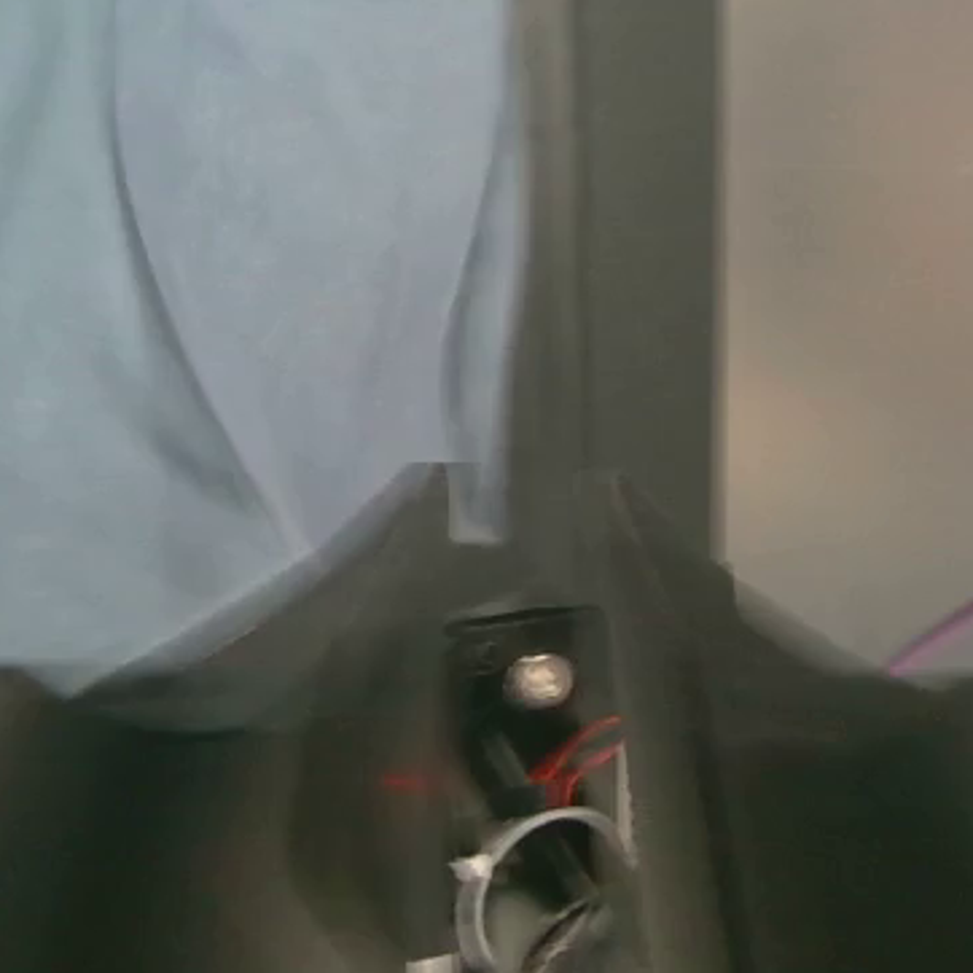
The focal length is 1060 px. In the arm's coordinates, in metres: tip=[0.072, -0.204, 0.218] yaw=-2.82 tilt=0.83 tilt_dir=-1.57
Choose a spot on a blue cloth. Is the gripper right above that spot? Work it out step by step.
Blue cloth: pixel (106, 194)
Going straight down, the gripper lands at: (317, 357)
Offset right in the picture: about -0.062 m
Offset up in the picture: about 0.050 m
Picture right, in the arm's axes = (cos(yaw), sin(yaw)) = (cos(-2.82), sin(-2.82)) = (-0.949, -0.316)
Picture up, in the arm's axes = (-sin(yaw), cos(yaw)) = (0.316, -0.949)
Move = offset right * picture right + offset up * picture up = -0.062 * (-0.949, -0.316) + 0.050 * (0.316, -0.949) = (0.075, -0.028) m
New position = tip + move = (0.072, -0.204) + (0.075, -0.028) = (0.147, -0.232) m
Distance to move = sqrt(0.075^2 + (-0.028)^2) = 0.080 m
Lined up (within 0.02 m)? 0.080 >= 0.02, so no
